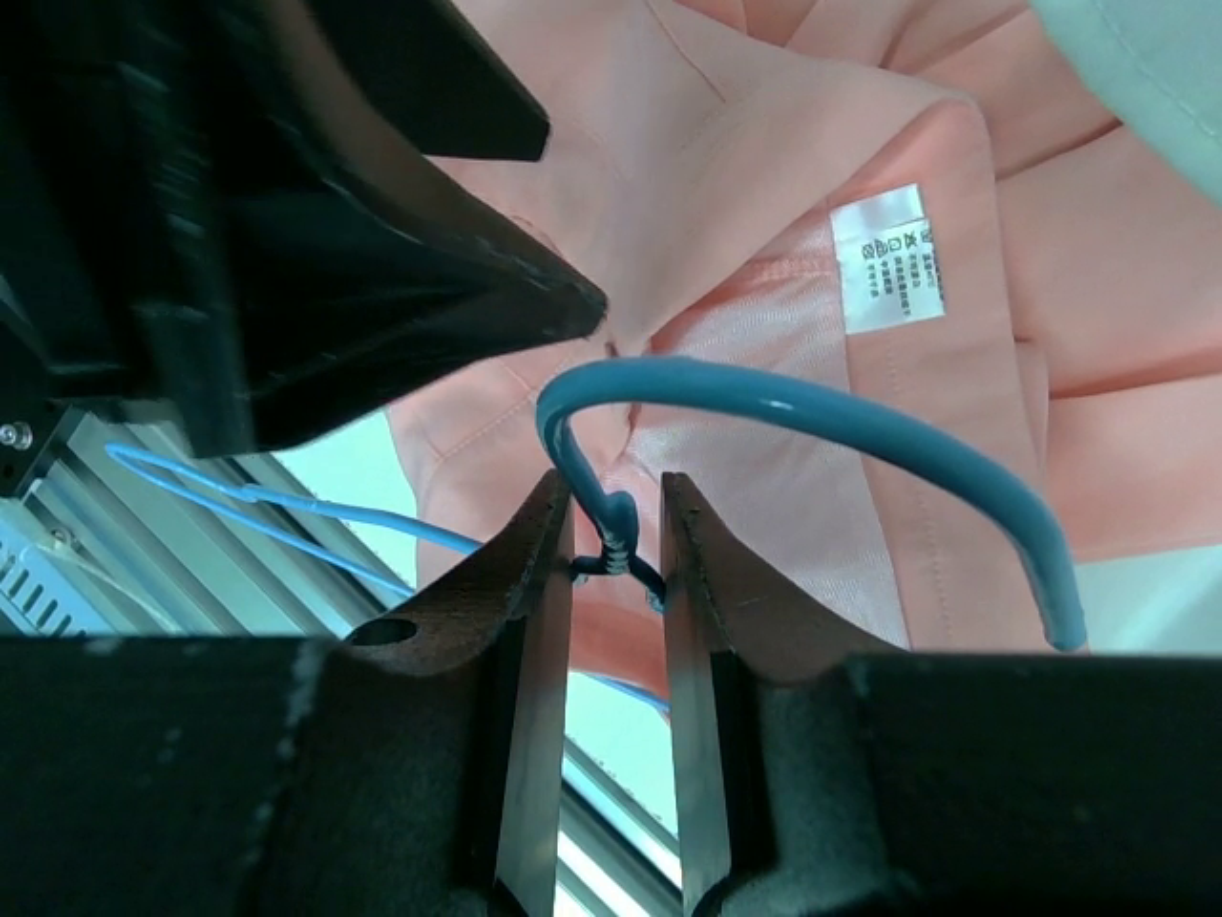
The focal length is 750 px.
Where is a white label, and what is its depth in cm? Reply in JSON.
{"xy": [881, 234], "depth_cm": 23.7}
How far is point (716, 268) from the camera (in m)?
0.252
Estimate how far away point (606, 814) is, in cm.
29.9
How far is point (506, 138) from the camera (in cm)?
18.9
